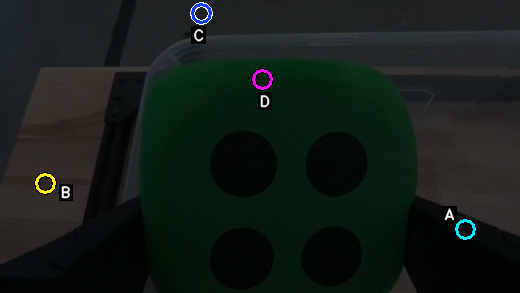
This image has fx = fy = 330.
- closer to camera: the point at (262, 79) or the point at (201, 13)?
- The point at (262, 79).
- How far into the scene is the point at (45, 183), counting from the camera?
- ~32.9 centimeters.
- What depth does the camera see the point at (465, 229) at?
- ~7.6 centimeters.
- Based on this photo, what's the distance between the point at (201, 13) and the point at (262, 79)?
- ~158.1 centimeters.
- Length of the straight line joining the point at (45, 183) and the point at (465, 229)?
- ~37.1 centimeters.
